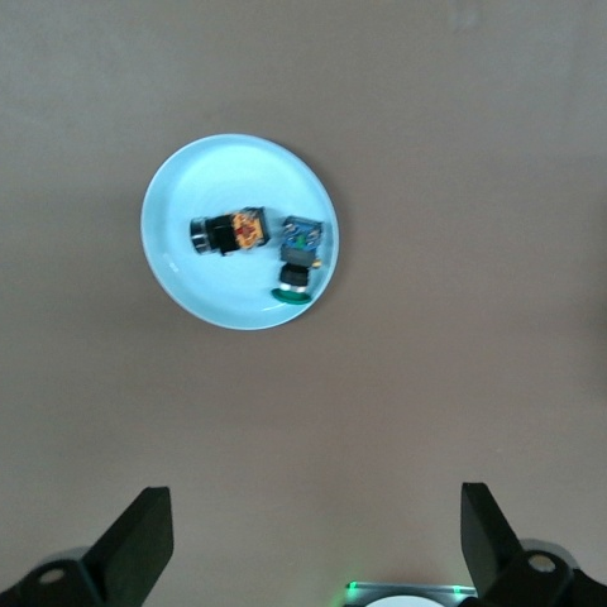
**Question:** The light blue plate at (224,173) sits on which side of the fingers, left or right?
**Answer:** Left

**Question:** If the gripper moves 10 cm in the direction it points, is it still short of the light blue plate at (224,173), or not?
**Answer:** Yes

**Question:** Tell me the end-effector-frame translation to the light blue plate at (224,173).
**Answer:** Left: 10.7 cm, then up: 16.1 cm, then forward: 30.3 cm

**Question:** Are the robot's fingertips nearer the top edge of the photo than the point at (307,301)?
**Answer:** No

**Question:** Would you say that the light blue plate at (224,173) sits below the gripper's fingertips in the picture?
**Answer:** No

